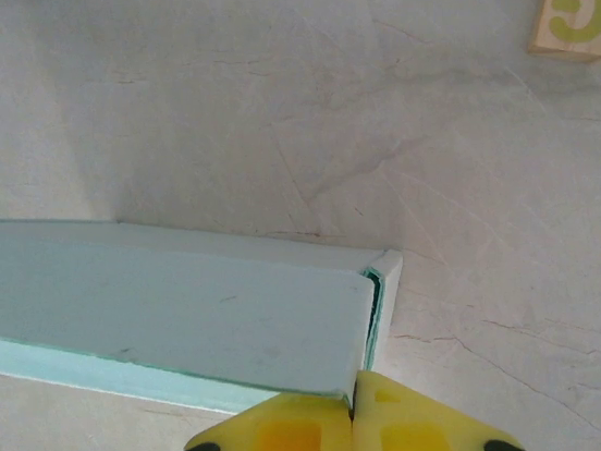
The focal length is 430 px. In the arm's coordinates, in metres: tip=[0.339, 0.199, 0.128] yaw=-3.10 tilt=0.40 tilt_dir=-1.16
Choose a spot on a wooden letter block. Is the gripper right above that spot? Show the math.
Wooden letter block: at (580, 11)
Spot straight below the gripper: (385, 287)
Gap right in the picture ≈ 0.077 m
Gap up in the picture ≈ 0.116 m
Picture right, in the arm's axes = (cos(yaw), sin(yaw)) = (cos(-3.10), sin(-3.10)) = (-0.999, -0.042)
Picture up, in the arm's axes = (-sin(yaw), cos(yaw)) = (0.042, -0.999)
Move = gap right · picture right + gap up · picture up = 0.077 · (-0.999, -0.042) + 0.116 · (0.042, -0.999) = (-0.072, -0.119) m
New position = tip + move = (0.339, 0.199) + (-0.072, -0.119) = (0.267, 0.080) m
Distance to move = √((-0.072)² + (-0.119)²) = 0.139 m
Lined up (within 0.02 m)? 0.139 ≥ 0.02, so no
